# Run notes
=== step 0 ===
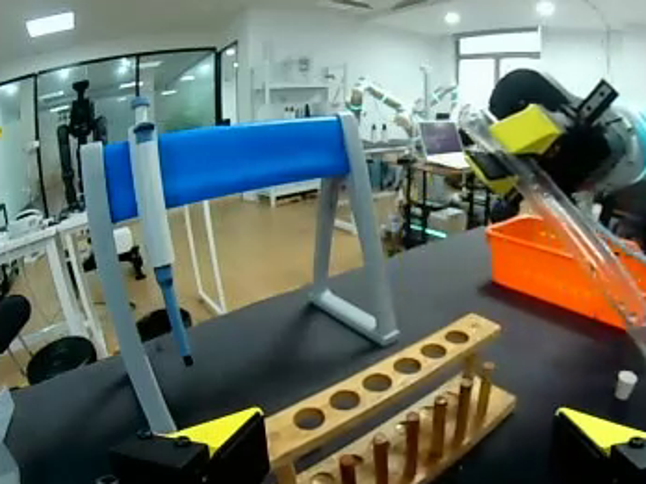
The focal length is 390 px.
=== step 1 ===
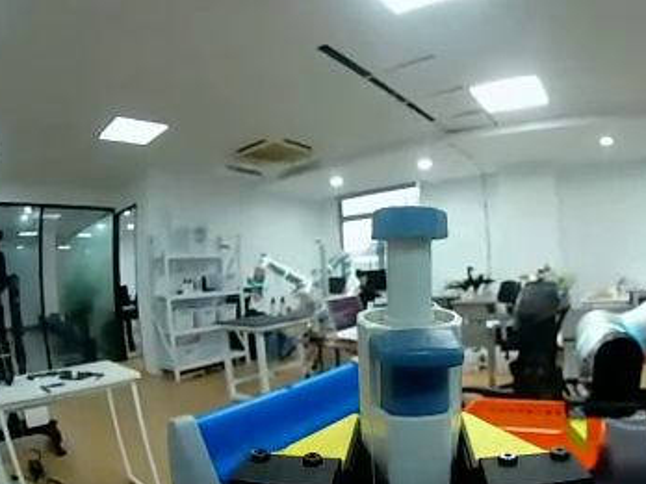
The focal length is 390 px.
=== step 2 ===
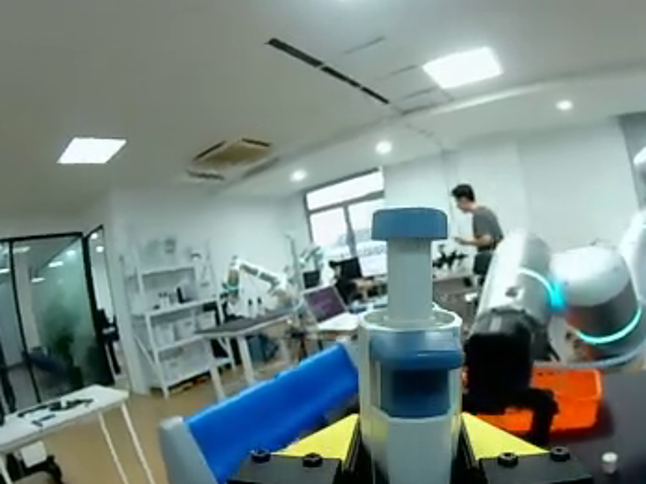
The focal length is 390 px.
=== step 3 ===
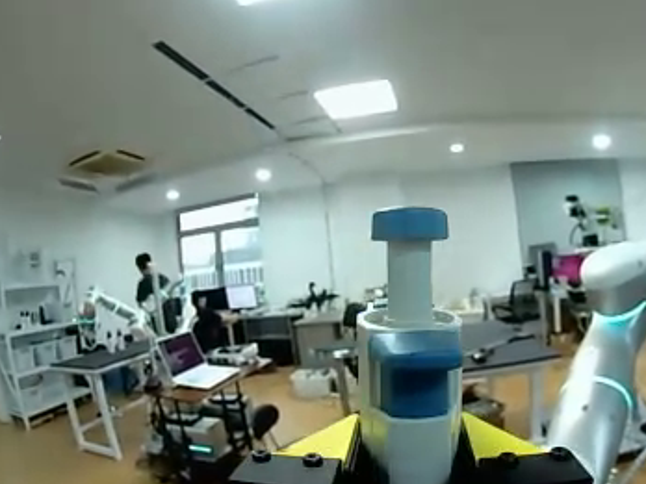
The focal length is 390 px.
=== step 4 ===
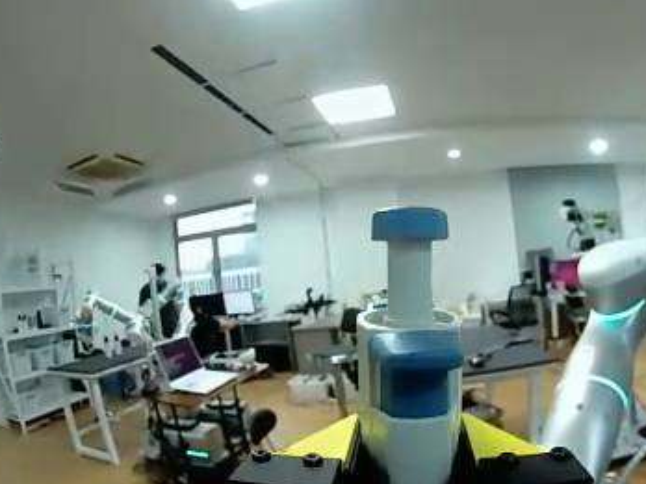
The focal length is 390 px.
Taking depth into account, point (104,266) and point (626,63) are 623 centimeters apart.
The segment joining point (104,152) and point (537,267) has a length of 523 centimeters.
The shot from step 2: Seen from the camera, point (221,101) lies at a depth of 313 centimeters.
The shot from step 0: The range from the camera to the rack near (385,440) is 23 centimeters.
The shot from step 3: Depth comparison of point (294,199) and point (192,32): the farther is point (294,199).
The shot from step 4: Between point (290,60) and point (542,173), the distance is 416 centimeters.
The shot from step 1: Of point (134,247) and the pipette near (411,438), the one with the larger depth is point (134,247).
